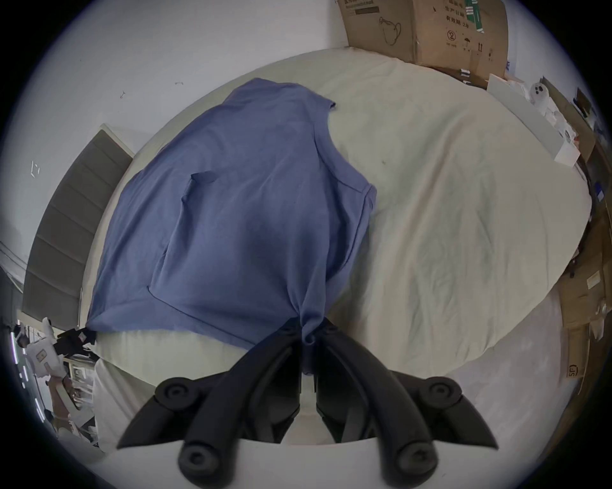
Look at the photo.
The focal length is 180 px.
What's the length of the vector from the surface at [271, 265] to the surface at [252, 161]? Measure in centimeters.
13.9 cm.
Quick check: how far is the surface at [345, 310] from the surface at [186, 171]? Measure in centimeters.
32.2 cm.
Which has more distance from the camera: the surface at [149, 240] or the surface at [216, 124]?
The surface at [216, 124].
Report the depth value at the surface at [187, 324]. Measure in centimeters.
14.8 cm.
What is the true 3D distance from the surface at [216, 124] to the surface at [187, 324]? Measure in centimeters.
35.7 cm.
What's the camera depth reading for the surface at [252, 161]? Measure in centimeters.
20.4 cm.
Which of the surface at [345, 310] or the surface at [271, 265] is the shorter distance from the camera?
The surface at [345, 310].
